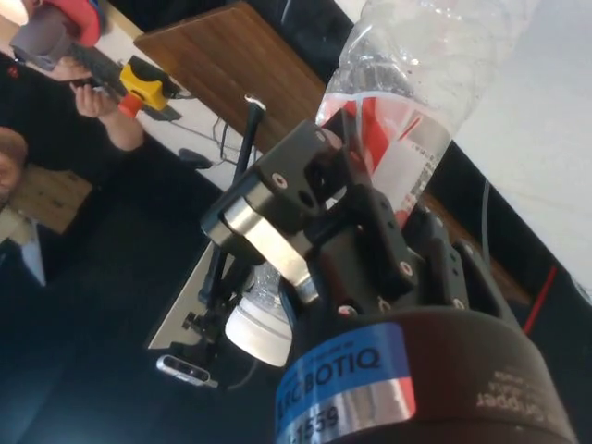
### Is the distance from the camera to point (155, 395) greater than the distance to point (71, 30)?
yes

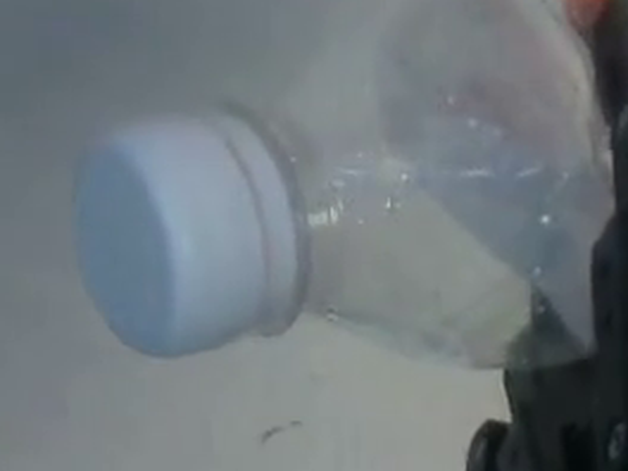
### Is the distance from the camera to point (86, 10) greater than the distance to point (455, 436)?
no

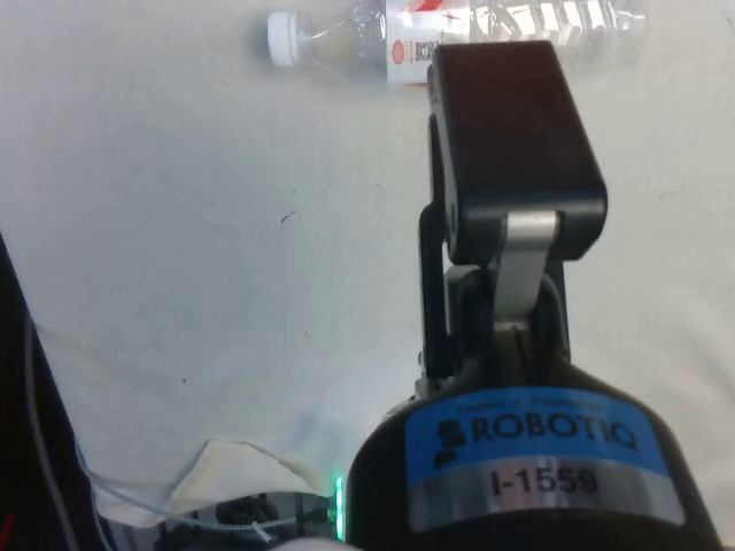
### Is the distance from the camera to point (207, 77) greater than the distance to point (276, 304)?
no

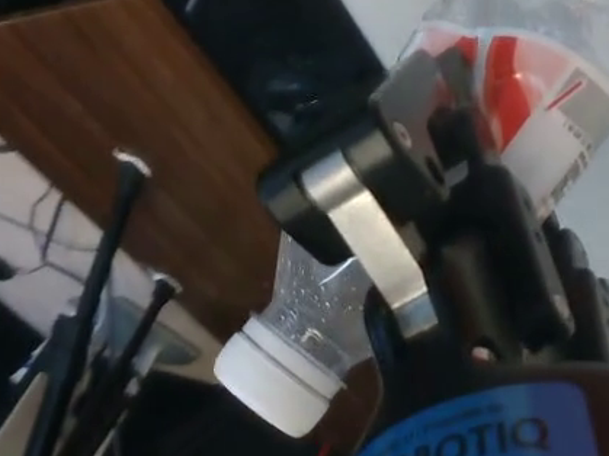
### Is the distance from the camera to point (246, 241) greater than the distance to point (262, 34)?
yes

